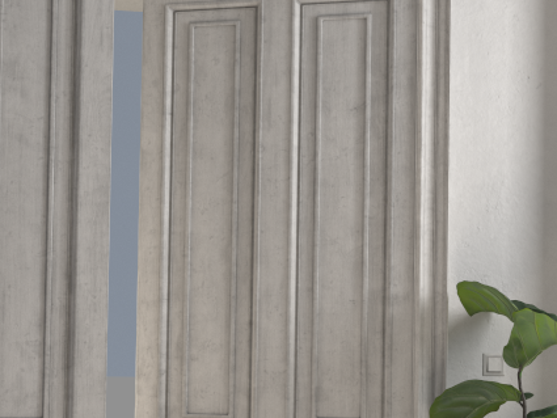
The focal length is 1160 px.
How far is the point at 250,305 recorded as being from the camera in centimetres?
426

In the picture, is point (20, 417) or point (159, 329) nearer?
point (20, 417)

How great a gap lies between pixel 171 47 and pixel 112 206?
4077 cm

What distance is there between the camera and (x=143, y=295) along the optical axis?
4.34 m

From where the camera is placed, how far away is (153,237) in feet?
14.3

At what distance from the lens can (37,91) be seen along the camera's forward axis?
400 centimetres

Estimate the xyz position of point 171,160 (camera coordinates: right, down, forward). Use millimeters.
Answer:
(-405, -180, 4400)

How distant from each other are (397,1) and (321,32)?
294 millimetres

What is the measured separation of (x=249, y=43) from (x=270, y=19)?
0.39 feet

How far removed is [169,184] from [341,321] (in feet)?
2.74

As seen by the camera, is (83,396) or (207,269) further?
(207,269)

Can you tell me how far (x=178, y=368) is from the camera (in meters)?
4.30

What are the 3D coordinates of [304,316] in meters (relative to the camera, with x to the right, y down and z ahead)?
(0.10, 0.39, 4.21)

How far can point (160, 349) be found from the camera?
4.30 metres

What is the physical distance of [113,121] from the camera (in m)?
44.1

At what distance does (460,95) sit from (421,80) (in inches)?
6.1

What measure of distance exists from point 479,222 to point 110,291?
136 ft

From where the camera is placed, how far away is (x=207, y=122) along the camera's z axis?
4382mm

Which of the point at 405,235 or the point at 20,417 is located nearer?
the point at 20,417

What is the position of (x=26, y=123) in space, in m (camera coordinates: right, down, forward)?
(-0.85, -0.29, 3.98)

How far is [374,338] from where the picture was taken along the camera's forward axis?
414 cm
